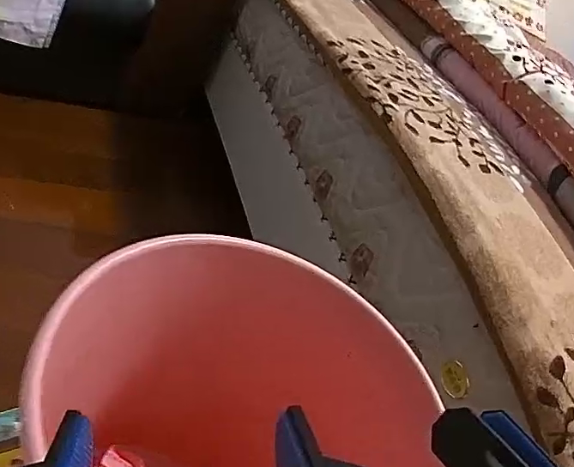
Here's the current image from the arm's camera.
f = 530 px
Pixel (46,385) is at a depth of 18.7 cm.
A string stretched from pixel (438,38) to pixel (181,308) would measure 91.1 cm.
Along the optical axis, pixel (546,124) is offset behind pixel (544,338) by 28.4 cm.
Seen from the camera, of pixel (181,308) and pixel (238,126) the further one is pixel (238,126).
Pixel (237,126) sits 112.2 cm from the camera.
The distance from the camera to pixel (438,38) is 100.0 cm.
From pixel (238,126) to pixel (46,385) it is 96.9 cm.
